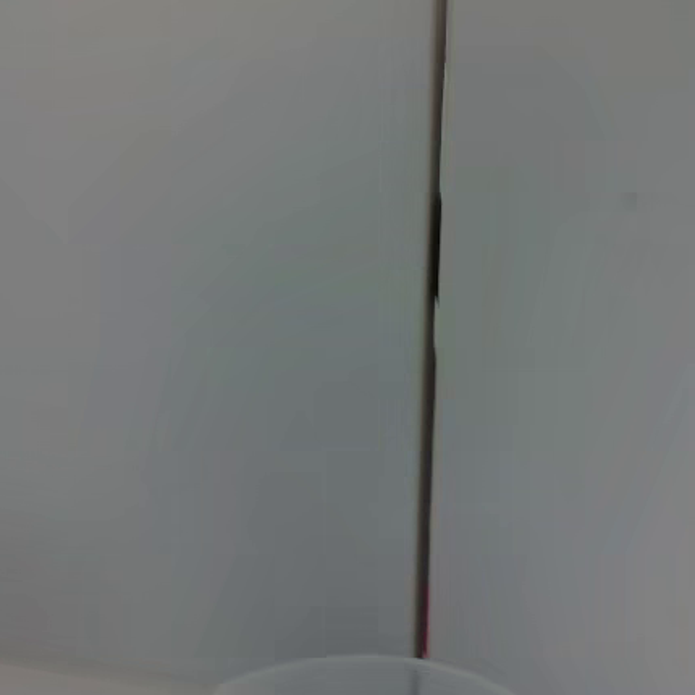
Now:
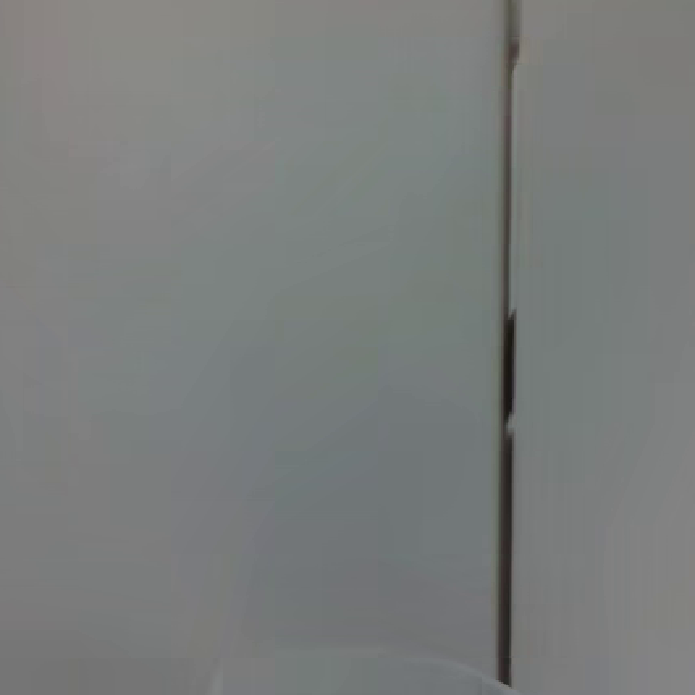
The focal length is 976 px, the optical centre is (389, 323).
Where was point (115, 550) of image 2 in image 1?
[57, 427]
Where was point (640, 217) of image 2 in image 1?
[572, 103]
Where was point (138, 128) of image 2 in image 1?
[72, 5]
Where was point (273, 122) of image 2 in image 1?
[209, 0]
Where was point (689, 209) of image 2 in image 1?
[619, 95]
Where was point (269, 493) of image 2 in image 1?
[206, 374]
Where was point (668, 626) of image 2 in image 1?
[586, 500]
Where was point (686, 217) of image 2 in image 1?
[616, 103]
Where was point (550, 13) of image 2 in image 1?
out of view
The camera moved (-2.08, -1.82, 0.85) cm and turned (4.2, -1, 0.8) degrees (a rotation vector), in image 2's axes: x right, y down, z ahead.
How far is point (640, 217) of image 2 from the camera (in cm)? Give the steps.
In image 1: (572, 103)
Lens distortion: small
Without the rotation = (572, 103) rotated by (-4.2, 1, -0.8) degrees = (584, 174)
Parallax in x = 584 − 640 = -56 px
Pixels from centre = 584 − 389 = 195 px
Depth = (focal length × move right − pixels from centre × move ahead) ÷ parallax = (976 × (-2.08) − 195 × 0.85) ÷ (-56) = (-2030.08 − 165.75) ÷ (-56) = -2195.83 ÷ (-56) = 39.2 cm
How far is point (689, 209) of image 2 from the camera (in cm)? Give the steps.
In image 1: (619, 95)
Lens distortion: small
Without the rotation = (619, 95) rotated by (-4.2, 1, -0.8) degrees = (631, 165)
Parallax in x = 631 − 689 = -58 px
Pixels from centre = 631 − 389 = 242 px
Depth = (focal length × move right − pixels from centre × move ahead) ÷ parallax = (976 × (-2.08) − 242 × 0.85) ÷ (-58) = (-2030.08 − 205.7) ÷ (-58) = -2235.78 ÷ (-58) = 38.5 cm
